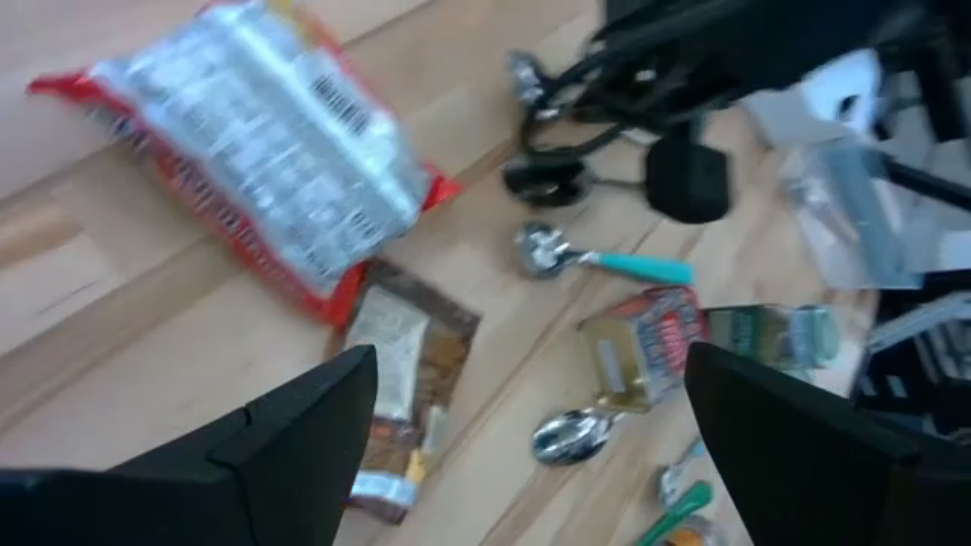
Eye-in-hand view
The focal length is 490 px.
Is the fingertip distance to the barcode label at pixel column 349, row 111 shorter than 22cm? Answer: Yes
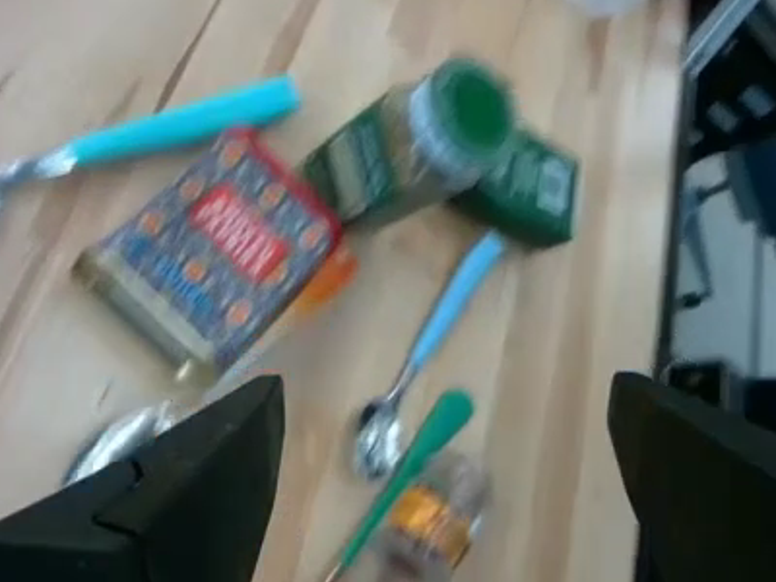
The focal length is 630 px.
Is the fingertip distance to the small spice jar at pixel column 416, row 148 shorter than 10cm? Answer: No
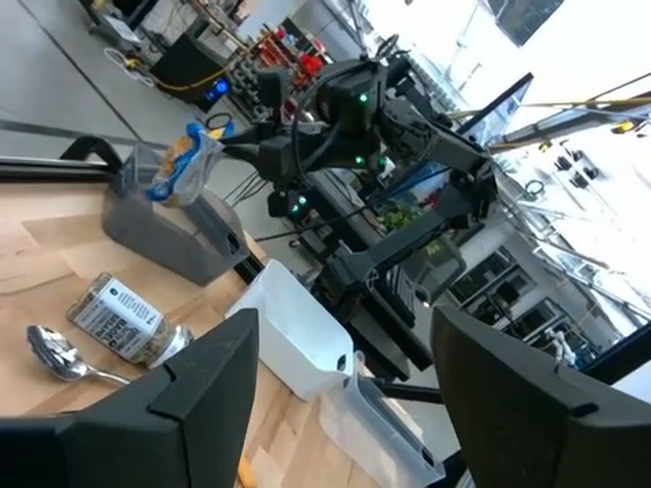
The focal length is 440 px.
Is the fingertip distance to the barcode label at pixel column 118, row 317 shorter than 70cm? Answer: Yes
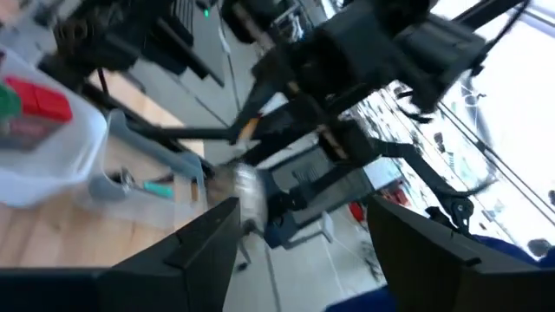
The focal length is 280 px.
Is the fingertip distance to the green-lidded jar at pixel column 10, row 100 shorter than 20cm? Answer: No
